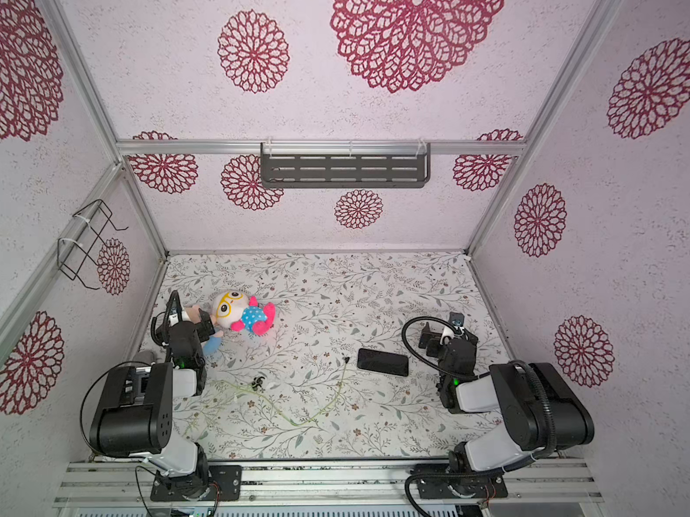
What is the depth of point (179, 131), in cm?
92.3
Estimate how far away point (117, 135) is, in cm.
93.1
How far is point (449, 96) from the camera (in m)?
0.857
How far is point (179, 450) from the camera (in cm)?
59.3
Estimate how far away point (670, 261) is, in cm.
60.3
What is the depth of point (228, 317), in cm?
98.2
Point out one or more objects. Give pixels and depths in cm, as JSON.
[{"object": "black smartphone", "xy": [365, 357], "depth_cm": 96.6}]
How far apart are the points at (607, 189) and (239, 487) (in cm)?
106.6
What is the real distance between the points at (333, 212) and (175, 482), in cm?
89.7
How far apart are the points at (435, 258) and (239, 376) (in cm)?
82.4
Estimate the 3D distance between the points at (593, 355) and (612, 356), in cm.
4.8
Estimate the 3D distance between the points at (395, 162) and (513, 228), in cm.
45.4
